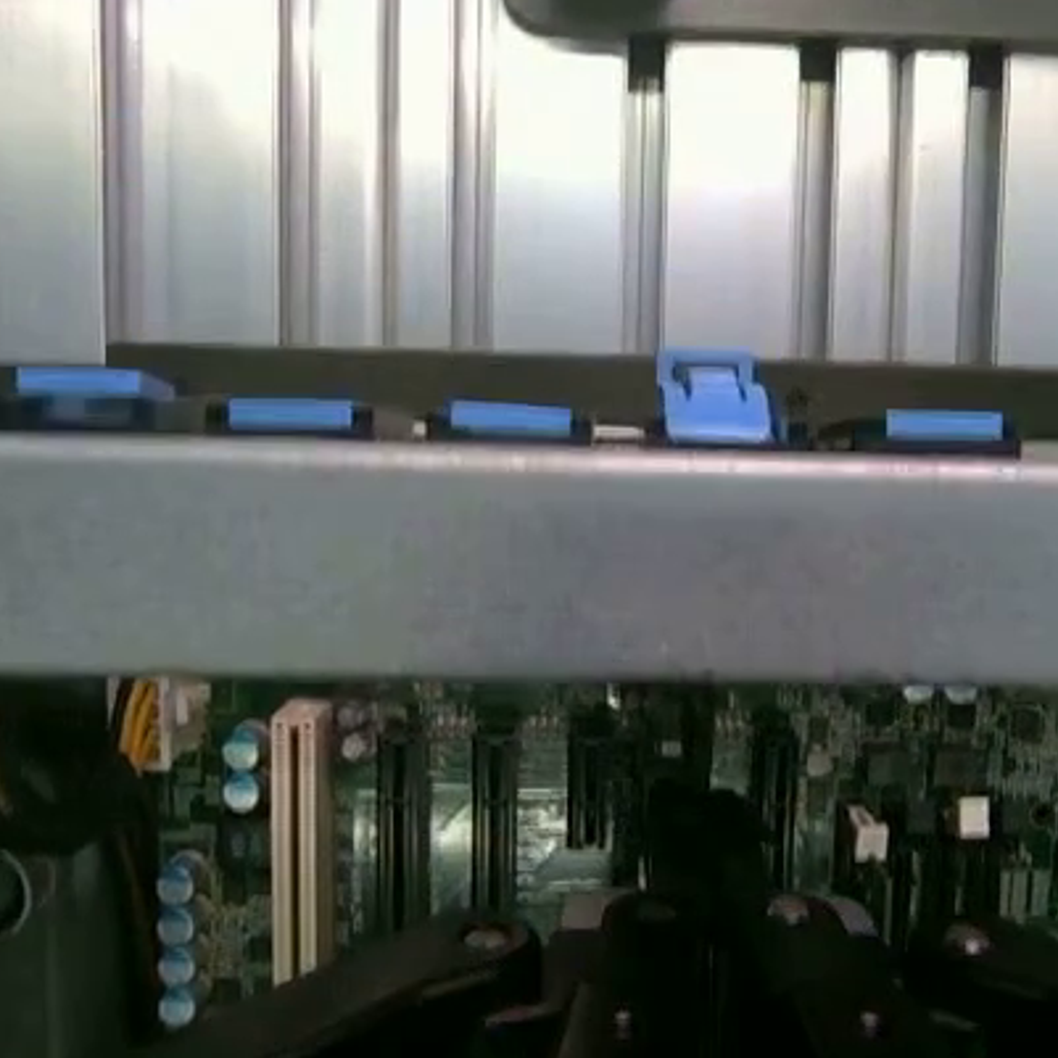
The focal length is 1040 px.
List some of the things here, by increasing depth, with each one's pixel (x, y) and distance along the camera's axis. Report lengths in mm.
blue plastic clip: [903, 426], 99 mm
blue plastic clip: [708, 397], 108 mm
silver metal bar: [729, 275], 243 mm
silver metal bar: [858, 296], 245 mm

